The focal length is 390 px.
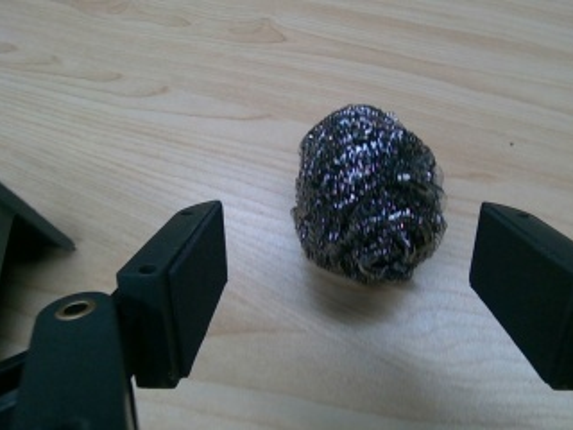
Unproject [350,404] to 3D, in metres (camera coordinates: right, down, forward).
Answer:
(0.022, 0.064, 0.131)

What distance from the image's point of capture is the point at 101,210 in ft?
0.607

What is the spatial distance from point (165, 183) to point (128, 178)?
20mm

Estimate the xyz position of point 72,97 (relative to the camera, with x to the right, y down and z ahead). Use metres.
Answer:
(-0.120, -0.066, 0.228)

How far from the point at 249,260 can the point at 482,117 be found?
134 mm

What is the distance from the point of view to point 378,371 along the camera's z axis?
13.5 centimetres

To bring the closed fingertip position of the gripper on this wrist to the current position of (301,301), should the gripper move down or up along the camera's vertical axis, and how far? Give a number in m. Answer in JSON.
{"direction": "down", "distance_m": 0.027}

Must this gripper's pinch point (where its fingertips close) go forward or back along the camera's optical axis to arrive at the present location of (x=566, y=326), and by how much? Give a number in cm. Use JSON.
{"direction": "back", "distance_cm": 4.8}

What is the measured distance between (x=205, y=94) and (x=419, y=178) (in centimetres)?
14.3

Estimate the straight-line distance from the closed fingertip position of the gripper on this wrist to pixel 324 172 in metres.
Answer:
0.023

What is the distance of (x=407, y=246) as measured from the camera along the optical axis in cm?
11.9

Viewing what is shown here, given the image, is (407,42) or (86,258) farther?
(407,42)

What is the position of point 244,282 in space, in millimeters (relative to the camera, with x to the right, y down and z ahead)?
(-16, 27, 158)

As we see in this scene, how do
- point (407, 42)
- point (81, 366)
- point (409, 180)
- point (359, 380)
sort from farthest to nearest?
point (407, 42) → point (359, 380) → point (409, 180) → point (81, 366)

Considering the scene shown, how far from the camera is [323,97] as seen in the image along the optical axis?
0.672 ft

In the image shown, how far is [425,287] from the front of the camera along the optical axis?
14.8 centimetres

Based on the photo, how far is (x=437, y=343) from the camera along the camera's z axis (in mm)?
137

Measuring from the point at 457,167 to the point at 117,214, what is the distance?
15.7 centimetres

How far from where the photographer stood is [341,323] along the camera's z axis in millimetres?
145

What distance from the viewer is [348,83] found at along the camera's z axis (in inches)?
8.21

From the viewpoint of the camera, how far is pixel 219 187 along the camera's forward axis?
0.184 metres

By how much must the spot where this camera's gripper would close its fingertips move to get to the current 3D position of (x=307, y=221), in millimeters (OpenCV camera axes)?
(-11, -4, 18)

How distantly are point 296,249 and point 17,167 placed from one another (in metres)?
0.150

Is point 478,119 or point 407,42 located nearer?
point 478,119

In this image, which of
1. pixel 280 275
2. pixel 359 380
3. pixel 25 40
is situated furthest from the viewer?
pixel 25 40

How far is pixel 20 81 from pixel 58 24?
0.054m
